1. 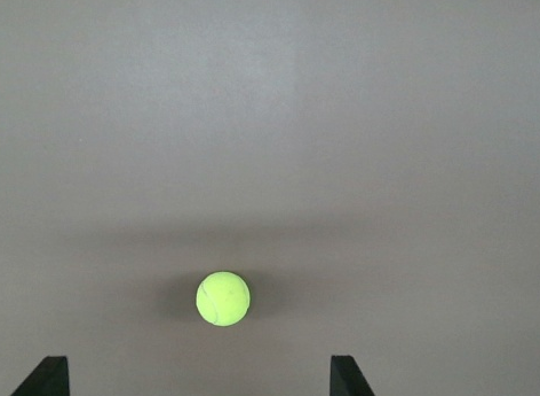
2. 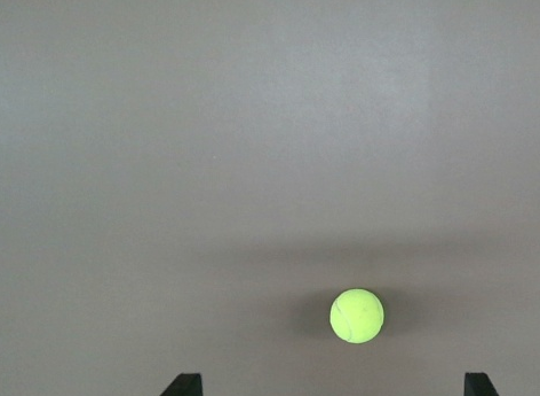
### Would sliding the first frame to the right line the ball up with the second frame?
Yes

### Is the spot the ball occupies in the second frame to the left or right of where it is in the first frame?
Right

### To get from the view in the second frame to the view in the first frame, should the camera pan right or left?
Right

